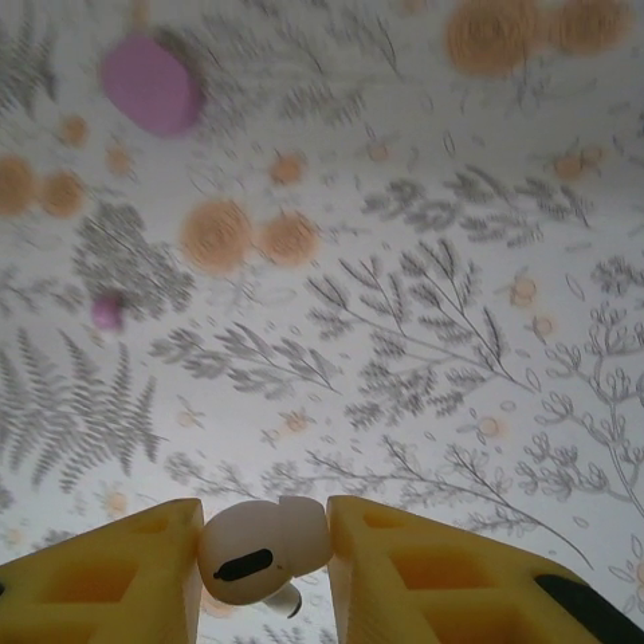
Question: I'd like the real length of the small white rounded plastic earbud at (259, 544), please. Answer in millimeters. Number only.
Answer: 22

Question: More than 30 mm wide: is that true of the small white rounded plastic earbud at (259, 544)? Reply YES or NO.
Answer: NO

